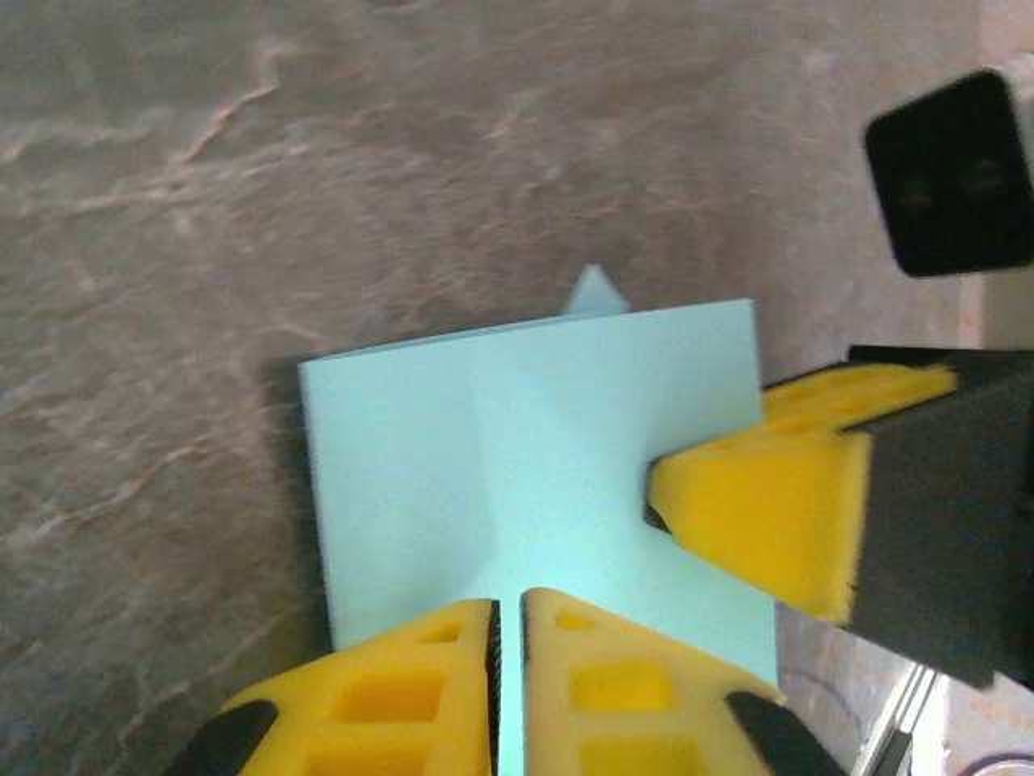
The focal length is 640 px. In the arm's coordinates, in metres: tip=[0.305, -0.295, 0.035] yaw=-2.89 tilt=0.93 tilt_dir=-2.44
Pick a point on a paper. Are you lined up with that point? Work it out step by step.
Paper: pixel (482, 459)
Going straight down, the gripper lands at: (452, 600)
Offset right in the picture: about 0.007 m
Offset up in the picture: about 0.022 m
Picture right, in the arm's axes = (cos(yaw), sin(yaw)) = (cos(-2.89), sin(-2.89)) = (-0.969, -0.249)
Picture up, in the arm's axes = (-sin(yaw), cos(yaw)) = (0.249, -0.969)
Move = offset right * picture right + offset up * picture up = 0.007 * (-0.969, -0.249) + 0.022 * (0.249, -0.969) = (-0.001, -0.023) m
Target = tip + move = (0.305, -0.295) + (-0.001, -0.023) = (0.304, -0.318) m
Distance to move = sqrt((-0.001)^2 + (-0.023)^2) = 0.023 m
Lined up (within 0.02 m)? 0.023 >= 0.02, so no
